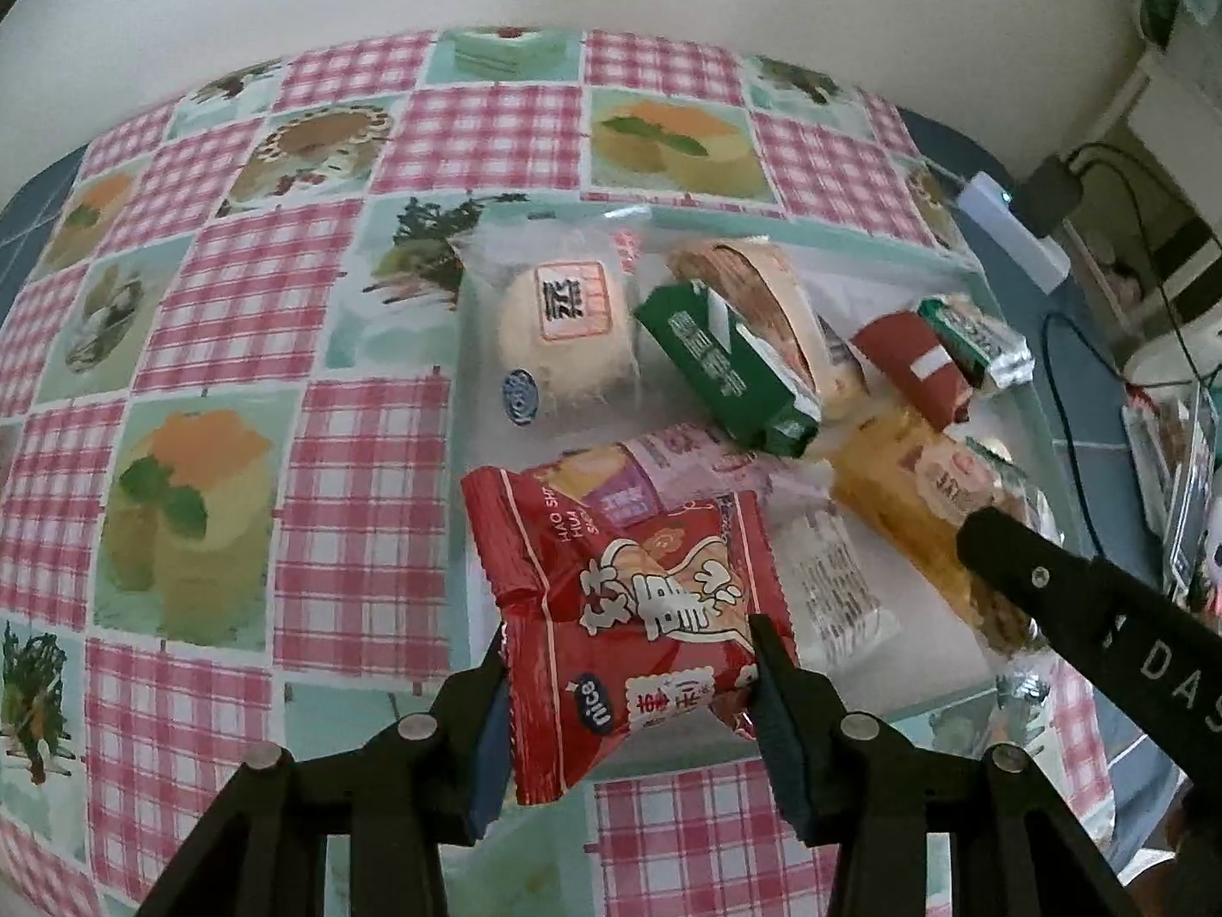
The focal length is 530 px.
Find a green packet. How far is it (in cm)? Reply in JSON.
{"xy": [756, 396], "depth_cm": 15.9}
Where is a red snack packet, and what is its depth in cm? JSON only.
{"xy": [626, 625], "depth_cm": 9.9}
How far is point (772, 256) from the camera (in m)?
0.205
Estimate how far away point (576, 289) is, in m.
0.171
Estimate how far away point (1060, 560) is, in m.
0.092
